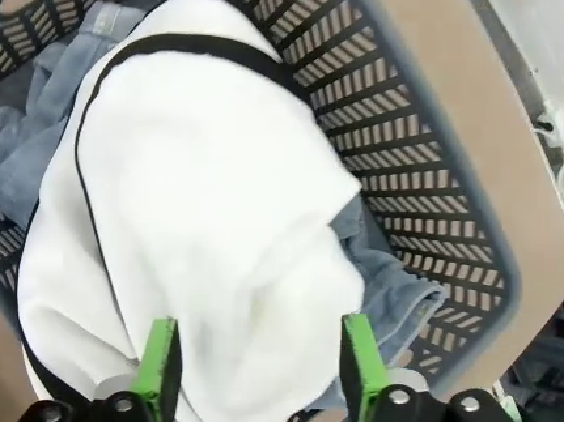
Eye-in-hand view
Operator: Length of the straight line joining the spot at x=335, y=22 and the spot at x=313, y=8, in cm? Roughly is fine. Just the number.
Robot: 2
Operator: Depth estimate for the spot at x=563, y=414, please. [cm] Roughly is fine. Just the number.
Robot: 155
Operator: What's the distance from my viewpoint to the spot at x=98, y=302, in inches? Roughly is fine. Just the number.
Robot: 7
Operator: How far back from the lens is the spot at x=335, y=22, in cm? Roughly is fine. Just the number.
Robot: 24
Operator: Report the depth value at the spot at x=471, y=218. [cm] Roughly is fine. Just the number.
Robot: 25
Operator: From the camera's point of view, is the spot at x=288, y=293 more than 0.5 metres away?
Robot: No.
